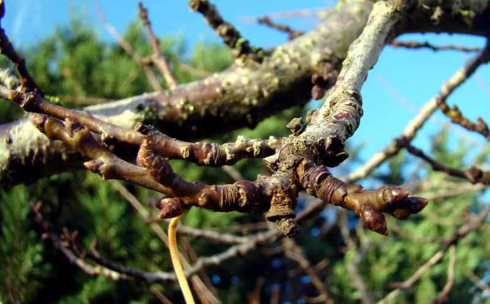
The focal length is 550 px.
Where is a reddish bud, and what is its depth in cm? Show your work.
Position in the image: (373, 219)
Edges: (361, 207), (387, 235)
Size in the image = √((387 − 361)² + (235 − 207)²) = 38 px
True size ≈ 1.2 cm
Depth = focal length × true size / size in the image = 550 × 1.2 / 38 = 17.4 cm
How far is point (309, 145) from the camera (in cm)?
21.0
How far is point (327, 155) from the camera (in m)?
0.217
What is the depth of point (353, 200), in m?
0.182
